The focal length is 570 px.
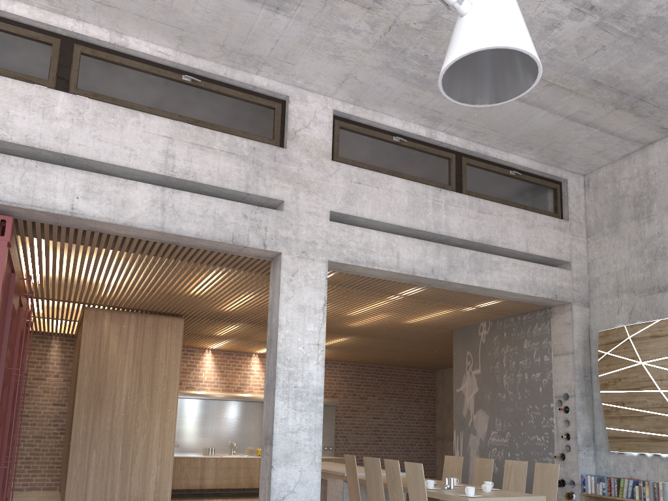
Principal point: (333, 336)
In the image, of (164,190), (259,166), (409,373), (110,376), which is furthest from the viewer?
(409,373)

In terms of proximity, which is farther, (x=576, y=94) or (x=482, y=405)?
(x=482, y=405)

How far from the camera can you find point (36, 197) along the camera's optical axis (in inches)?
193

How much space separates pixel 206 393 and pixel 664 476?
8942 mm

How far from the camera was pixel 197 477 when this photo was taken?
38.8 ft

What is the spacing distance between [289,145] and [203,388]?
27.0 ft

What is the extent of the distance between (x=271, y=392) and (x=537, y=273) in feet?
12.8

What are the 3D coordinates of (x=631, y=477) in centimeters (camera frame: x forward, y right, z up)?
(694, 361, -171)

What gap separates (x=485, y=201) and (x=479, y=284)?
110 cm

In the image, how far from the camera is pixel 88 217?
5.07m

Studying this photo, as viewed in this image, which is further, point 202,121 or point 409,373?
point 409,373

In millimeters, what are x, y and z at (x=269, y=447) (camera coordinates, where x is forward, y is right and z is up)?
(5600, -629, -1082)

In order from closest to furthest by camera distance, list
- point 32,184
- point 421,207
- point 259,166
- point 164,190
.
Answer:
point 32,184 → point 164,190 → point 259,166 → point 421,207

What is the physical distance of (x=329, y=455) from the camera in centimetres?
1391

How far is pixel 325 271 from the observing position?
19.8ft

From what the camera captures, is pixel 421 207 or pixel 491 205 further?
pixel 491 205

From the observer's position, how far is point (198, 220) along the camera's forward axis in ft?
18.1

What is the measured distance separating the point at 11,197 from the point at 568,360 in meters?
6.60

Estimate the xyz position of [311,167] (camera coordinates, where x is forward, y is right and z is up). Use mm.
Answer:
(6134, -241, 1816)

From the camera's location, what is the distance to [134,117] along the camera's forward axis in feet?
17.6

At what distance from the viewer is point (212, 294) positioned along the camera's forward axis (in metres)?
7.91

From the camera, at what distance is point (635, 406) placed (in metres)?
6.75

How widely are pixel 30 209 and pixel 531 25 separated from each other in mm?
4703
